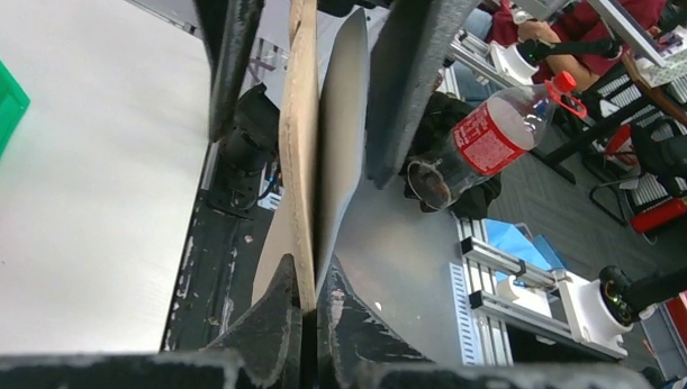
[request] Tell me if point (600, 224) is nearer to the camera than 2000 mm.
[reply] no
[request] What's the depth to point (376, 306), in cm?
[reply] Roughly 72.5 cm.
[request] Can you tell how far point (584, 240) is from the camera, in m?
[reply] 3.216 m or so.
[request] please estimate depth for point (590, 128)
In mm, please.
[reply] Its depth is about 3539 mm.
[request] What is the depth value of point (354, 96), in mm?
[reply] 121 mm.
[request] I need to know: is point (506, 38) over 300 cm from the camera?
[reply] no
